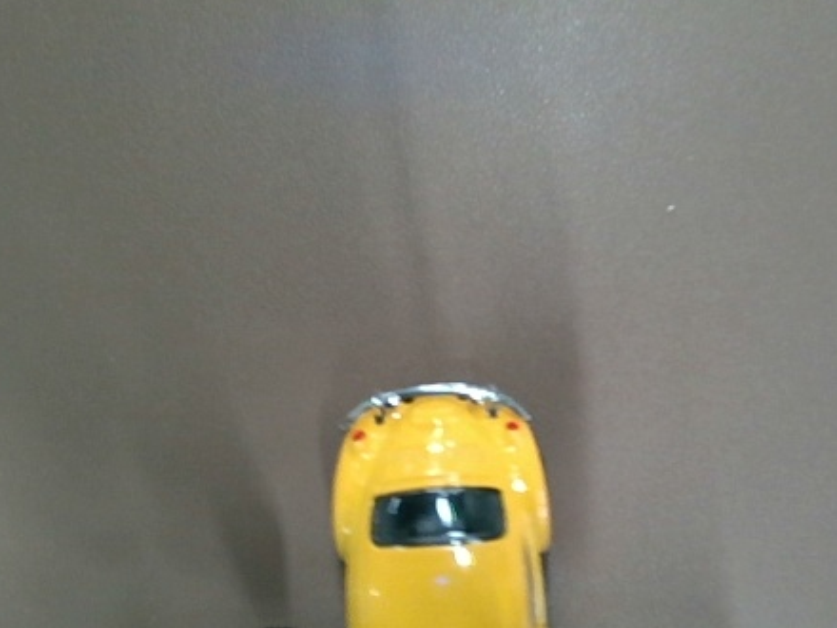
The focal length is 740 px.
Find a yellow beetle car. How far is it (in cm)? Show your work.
Pixel: (442, 509)
Edges: (347, 620), (545, 618)
Span in the image = √((545 - 347)² + (620 - 618)²) = 198 px
True span ≈ 3.9 cm
Depth = focal length × true span / span in the image = 740 × 3.9 / 198 = 14.6 cm
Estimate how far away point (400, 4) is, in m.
0.156
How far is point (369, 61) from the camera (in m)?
0.157
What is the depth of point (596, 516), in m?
0.171
